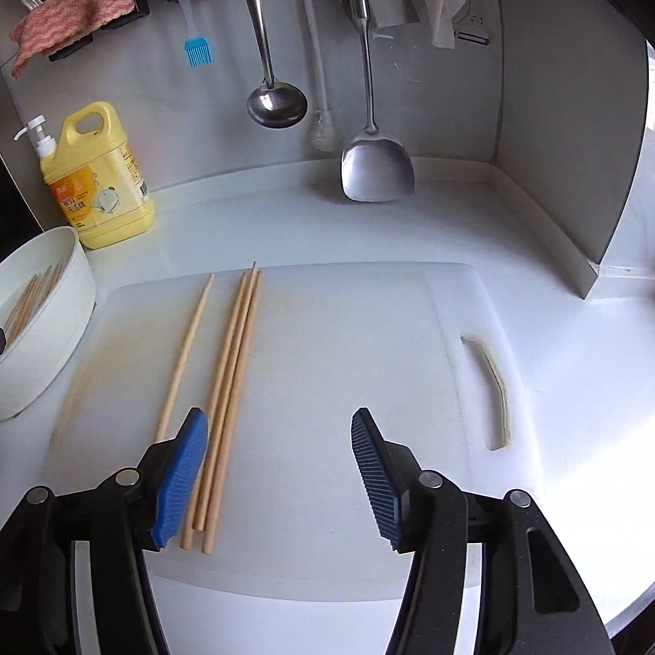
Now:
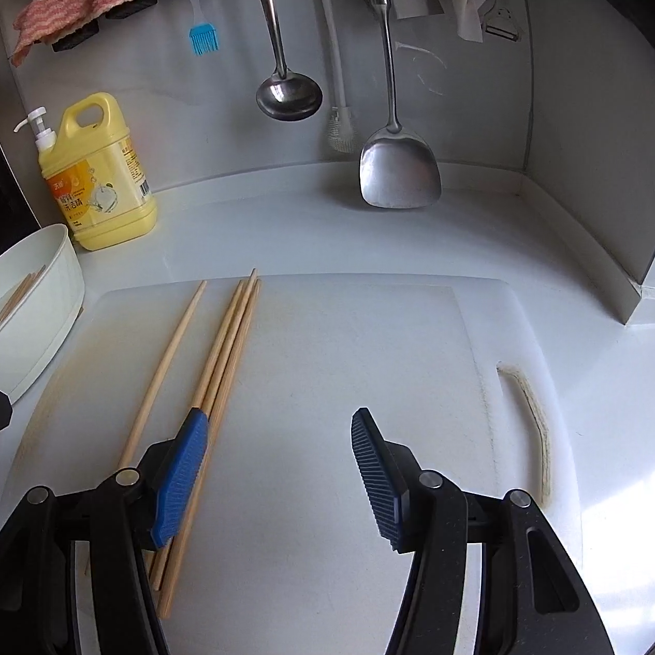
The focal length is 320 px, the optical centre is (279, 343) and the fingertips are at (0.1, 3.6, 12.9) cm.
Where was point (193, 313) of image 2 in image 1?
[205, 303]
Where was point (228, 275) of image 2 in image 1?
[231, 268]
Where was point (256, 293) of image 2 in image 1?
[258, 284]
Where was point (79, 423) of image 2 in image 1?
[110, 408]
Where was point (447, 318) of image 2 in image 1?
[420, 300]
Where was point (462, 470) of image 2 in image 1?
[435, 431]
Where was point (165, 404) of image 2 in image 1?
[189, 389]
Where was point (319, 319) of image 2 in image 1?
[314, 304]
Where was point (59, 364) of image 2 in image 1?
[83, 356]
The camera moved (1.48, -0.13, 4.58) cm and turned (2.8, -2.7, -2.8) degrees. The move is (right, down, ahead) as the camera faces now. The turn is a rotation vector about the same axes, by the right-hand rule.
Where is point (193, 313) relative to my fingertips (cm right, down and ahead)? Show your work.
In image 1: (205, 303)
Lens distortion: small
Corrected for the turn = (205, 303) rotated by (-2.8, 2.7, 2.8) degrees = (223, 316)
Disparity in x = 223 − 193 = 30 px
Pixels from centre = 223 − 279 = -56 px
Depth = (focal length × move right − pixels from centre × move ahead) ÷ disparity = (320 × 1.48 − (-56) × 4.58) ÷ 30 = (473.6 − (-256.48)) ÷ 30 = 730.08 ÷ 30 = 24.3 cm
Right of the camera ≈ -6.8 cm
Down from the camera ≈ -2.3 cm
From the fingertips = (right, down, depth) − fingertips = (-6.8, -2.3, 24.3) − (0.1, 3.6, 12.9) = (-6.9, -5.9, 11.4) cm
Between the fingers? no
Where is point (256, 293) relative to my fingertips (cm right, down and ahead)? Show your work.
In image 1: (258, 284)
Lens distortion: small
Corrected for the turn = (258, 284) rotated by (-2.8, 2.7, 2.8) degrees = (276, 300)
Disparity in x = 276 − 256 = 20 px
Pixels from centre = 276 − 279 = -3 px
Depth = (focal length × move right − pixels from centre × move ahead) ÷ disparity = (320 × 1.48 − (-3) × 4.58) ÷ 20 = (473.6 − (-13.74)) ÷ 20 = 487.34 ÷ 20 = 24.4 cm
Right of the camera = (x − centre x) × depth ÷ focal length = (256 − 279) × 24.4 ÷ 320 = -1.8 cm
Down from the camera = (y − centre y) × depth ÷ focal length = (293 − 343) × 24.4 ÷ 320 = -3.8 cm
From the fingertips = (right, down, depth) − fingertips = (-1.8, -3.8, 24.4) − (0.1, 3.6, 12.9) = (-1.9, -7.4, 11.5) cm
Between the fingers? no
